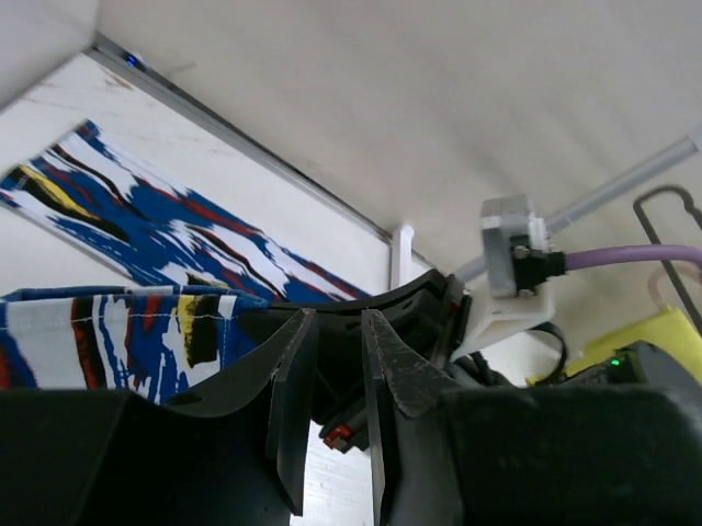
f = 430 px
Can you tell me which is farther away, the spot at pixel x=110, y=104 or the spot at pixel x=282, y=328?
The spot at pixel x=110, y=104.
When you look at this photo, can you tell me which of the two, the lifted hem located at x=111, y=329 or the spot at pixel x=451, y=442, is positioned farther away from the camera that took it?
The lifted hem located at x=111, y=329.
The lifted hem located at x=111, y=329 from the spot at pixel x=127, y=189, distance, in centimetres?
32.1 cm.
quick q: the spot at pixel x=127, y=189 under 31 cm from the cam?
No.
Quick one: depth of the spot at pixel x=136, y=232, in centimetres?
47.1 cm.
